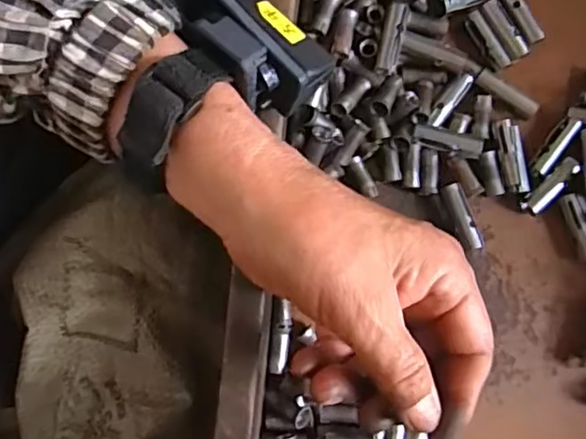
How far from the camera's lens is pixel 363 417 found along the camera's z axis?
24.8 centimetres

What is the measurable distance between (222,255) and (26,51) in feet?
0.488

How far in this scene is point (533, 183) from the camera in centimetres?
32.7

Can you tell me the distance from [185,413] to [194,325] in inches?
1.79

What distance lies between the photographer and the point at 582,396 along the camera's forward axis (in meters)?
0.324

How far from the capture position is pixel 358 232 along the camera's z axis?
0.224m

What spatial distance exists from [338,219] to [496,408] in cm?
17.4

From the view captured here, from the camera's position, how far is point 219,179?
23.1cm

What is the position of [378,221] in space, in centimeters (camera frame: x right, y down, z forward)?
(3.2, 0.1, 23.0)

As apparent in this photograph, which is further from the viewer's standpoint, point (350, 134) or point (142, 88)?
point (350, 134)

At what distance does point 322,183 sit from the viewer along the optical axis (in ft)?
0.749

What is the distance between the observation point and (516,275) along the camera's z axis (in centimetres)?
33.1

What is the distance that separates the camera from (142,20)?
9.50 inches

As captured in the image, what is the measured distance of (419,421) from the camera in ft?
0.767

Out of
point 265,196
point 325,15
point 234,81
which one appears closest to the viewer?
point 265,196

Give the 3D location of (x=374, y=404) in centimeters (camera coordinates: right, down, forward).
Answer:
(3.3, 7.3, 24.5)

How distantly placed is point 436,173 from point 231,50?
5.44 inches

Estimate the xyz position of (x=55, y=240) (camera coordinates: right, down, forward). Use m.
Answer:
(-0.131, 0.011, 0.345)

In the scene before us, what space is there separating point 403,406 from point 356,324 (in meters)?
0.037

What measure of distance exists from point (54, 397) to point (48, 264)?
72 mm

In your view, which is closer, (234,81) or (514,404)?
(234,81)

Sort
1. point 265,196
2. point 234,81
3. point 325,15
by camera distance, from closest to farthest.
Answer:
point 265,196, point 234,81, point 325,15

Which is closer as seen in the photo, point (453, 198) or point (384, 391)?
point (384, 391)
